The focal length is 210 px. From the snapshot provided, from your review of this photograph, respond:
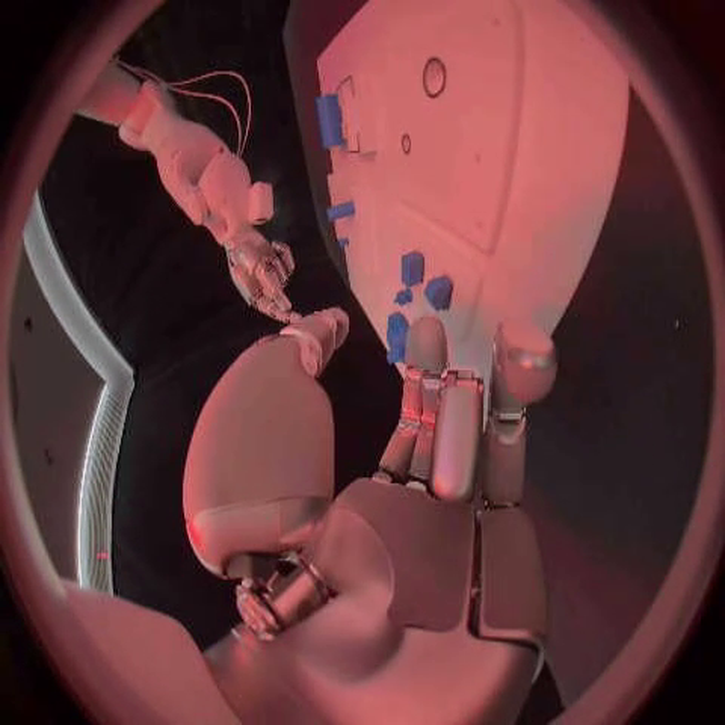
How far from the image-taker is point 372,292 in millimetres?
328

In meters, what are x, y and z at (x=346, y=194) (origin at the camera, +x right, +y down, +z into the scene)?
(-0.027, -0.202, 0.267)

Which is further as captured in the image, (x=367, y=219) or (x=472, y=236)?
(x=367, y=219)

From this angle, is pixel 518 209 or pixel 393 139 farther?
pixel 393 139

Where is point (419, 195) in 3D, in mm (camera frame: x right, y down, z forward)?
(42, -103, 135)

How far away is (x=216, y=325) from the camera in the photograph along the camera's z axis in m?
0.93

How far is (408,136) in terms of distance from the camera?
114 millimetres

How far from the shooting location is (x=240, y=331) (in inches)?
34.06

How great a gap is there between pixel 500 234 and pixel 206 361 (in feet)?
3.70

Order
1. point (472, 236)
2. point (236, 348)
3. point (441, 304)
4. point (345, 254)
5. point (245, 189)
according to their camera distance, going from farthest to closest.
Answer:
1. point (236, 348)
2. point (345, 254)
3. point (245, 189)
4. point (441, 304)
5. point (472, 236)

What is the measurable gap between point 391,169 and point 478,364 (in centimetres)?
15.4

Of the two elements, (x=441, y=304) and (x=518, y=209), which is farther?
(x=441, y=304)

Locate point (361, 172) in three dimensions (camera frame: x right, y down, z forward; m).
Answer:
(-0.003, -0.181, 0.204)

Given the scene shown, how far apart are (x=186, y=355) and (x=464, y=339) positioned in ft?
4.19

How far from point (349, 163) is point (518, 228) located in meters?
0.24

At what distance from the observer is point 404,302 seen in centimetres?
21.6

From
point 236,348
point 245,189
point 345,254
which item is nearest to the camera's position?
point 245,189

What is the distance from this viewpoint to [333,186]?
1.003ft

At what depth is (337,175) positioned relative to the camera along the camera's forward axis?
0.912 feet

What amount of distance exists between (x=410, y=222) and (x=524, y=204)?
0.350 ft

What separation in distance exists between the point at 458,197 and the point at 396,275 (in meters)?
0.12

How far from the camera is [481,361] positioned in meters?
0.14

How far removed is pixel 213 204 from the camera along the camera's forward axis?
0.21 m
